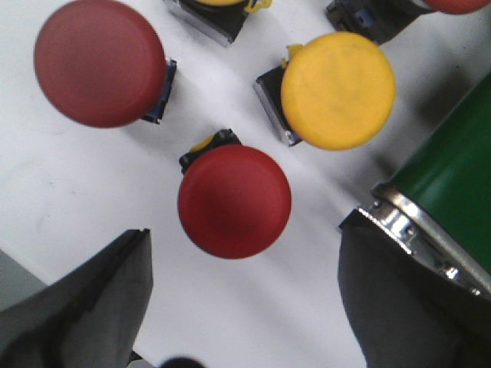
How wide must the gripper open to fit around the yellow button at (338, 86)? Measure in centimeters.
4 centimeters
